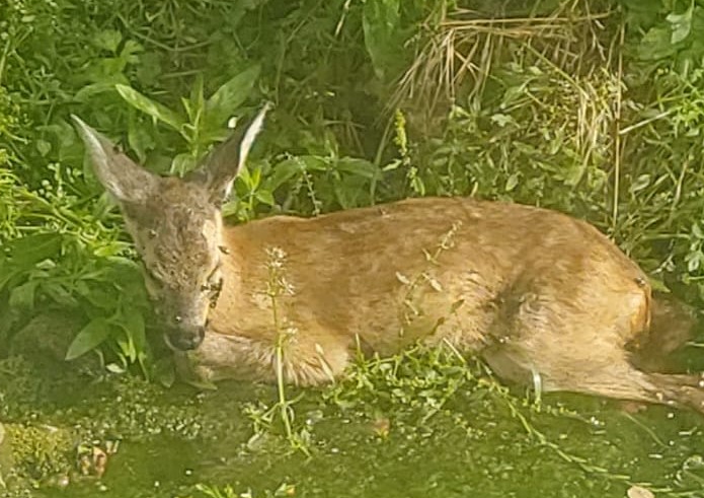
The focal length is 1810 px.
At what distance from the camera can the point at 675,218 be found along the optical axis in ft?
18.0

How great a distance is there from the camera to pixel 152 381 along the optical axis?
527 cm

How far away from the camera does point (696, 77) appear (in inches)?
208

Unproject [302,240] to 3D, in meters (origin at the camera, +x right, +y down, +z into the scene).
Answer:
(-0.15, -0.02, 5.37)

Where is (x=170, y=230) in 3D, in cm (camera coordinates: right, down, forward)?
(-50, -5, 498)

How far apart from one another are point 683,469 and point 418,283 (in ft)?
3.13

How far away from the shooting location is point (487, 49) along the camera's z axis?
559 centimetres

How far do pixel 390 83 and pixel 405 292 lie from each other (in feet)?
2.49

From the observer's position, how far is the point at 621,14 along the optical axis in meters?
5.53

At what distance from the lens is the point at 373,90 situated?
19.0ft

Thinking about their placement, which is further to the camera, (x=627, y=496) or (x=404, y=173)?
(x=404, y=173)

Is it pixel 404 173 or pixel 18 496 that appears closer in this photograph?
pixel 18 496

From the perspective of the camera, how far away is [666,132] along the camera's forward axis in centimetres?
545

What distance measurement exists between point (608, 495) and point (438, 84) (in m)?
1.51

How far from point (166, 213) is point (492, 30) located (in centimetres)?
126

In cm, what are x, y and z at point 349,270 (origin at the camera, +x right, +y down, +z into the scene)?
(-1, 6, 530)

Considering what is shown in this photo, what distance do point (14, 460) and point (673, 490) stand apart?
1752mm

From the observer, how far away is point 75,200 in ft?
17.4

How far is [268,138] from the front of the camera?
5741 mm

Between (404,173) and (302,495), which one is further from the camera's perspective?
(404,173)

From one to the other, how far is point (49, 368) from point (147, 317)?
1.03 feet
